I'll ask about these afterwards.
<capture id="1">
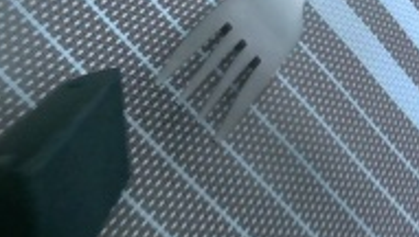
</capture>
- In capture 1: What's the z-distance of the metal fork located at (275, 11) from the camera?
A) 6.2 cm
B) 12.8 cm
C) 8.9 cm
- B
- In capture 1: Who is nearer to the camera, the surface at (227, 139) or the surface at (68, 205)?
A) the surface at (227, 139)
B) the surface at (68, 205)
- B
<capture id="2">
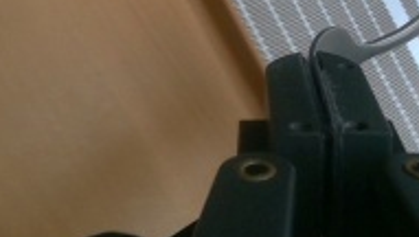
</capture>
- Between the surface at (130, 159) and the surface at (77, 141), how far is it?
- 1.7 cm
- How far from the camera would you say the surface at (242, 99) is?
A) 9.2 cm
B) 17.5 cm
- B
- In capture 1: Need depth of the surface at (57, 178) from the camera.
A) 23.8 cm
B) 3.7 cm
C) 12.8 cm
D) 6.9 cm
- D
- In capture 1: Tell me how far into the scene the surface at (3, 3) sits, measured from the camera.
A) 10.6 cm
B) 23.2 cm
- A
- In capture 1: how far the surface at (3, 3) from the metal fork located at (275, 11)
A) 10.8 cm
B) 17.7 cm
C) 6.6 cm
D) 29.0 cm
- C
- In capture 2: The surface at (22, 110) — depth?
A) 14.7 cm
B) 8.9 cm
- A
